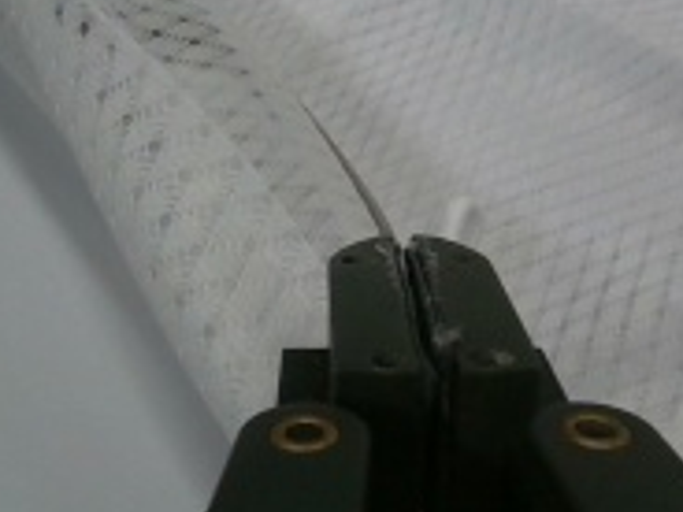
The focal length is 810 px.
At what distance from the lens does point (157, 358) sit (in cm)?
19.2

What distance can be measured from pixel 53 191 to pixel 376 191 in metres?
0.095

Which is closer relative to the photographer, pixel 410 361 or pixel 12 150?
pixel 410 361

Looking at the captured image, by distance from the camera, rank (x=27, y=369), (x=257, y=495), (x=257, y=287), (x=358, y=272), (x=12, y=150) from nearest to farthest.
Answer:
(x=257, y=495), (x=358, y=272), (x=257, y=287), (x=27, y=369), (x=12, y=150)

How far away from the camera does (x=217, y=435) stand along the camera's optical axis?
0.583 feet

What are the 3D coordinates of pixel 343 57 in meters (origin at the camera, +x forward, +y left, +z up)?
(0.229, -0.001, 0.056)

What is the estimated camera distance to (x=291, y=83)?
22.7 cm

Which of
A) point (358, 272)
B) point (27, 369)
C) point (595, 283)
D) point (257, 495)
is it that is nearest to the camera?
point (257, 495)

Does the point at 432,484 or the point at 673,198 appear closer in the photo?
the point at 432,484

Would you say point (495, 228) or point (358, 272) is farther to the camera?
point (495, 228)

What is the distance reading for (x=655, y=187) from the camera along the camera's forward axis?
18.2cm

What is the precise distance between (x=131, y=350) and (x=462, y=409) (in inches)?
5.29

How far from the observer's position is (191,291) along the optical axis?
161 millimetres

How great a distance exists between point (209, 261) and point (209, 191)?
0.015 metres

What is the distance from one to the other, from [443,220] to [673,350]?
0.059 meters

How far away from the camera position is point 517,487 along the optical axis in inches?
2.93

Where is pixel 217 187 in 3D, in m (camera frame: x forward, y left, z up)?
(0.164, 0.025, 0.014)

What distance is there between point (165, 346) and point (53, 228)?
0.056 metres

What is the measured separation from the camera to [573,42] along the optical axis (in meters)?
0.210

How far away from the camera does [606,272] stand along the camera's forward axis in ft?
0.568

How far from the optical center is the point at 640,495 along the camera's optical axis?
0.062 meters

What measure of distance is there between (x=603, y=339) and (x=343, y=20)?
4.85 inches

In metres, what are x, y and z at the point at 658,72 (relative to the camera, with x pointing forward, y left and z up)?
(0.199, -0.078, 0.045)
